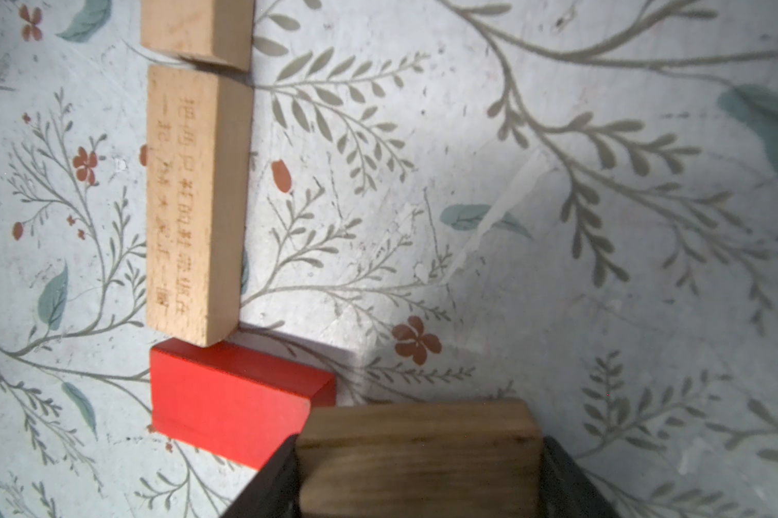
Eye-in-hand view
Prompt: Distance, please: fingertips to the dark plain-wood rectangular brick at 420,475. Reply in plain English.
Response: From the fingertips, the distance to the dark plain-wood rectangular brick at 420,475 comes to 1.8 centimetres.

